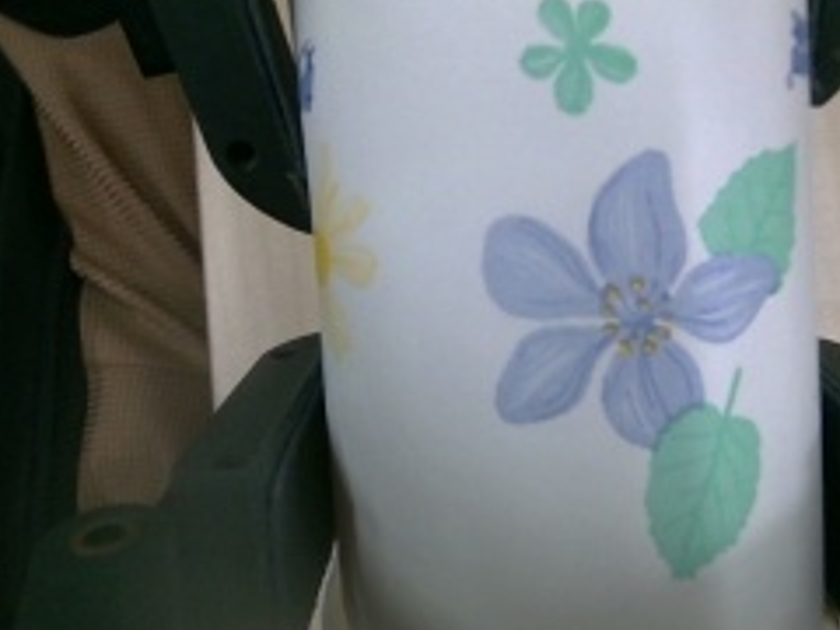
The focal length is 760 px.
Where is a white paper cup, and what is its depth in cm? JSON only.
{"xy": [551, 64], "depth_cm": 5.4}
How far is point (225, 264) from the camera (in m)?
0.180
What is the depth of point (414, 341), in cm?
5.9
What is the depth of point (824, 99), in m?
0.088
